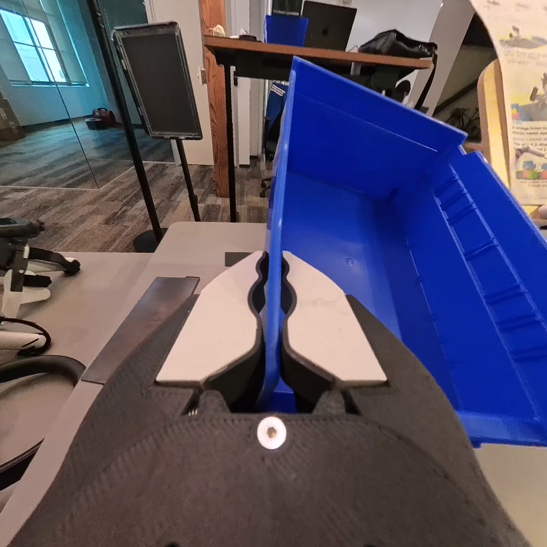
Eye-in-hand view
1. Say how much deeper pixel (94,96) sits than pixel (136,196). Give it in m. Answer in JSON.
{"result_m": 2.16}
2. Tell me how far into the scene pixel (356,44) sits, measured from the camera. Give it in m. Answer in JSON.
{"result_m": 3.35}
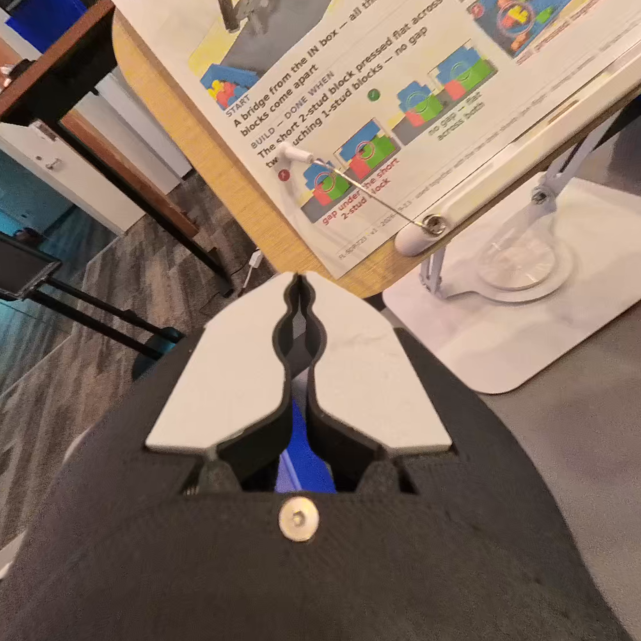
3. Say how much deeper pixel (634,519) sits than pixel (458,403). Give it in m. Answer in JSON.
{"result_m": 0.13}
4. Tell me how far into the scene pixel (33,258) sits, measured from the camera. Give it in m. Answer in JSON.
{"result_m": 0.78}
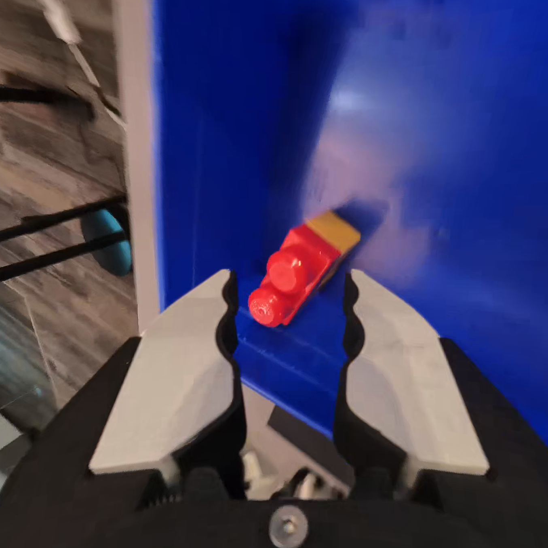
5. Say how much deeper pixel (12,414) sits than pixel (58,370). Give it in m. Answer in JSON.
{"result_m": 1.62}
6. Tell me how far into the scene pixel (46,193) sits, measured from the camera. Give it in m. Answer in JSON.
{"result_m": 1.90}
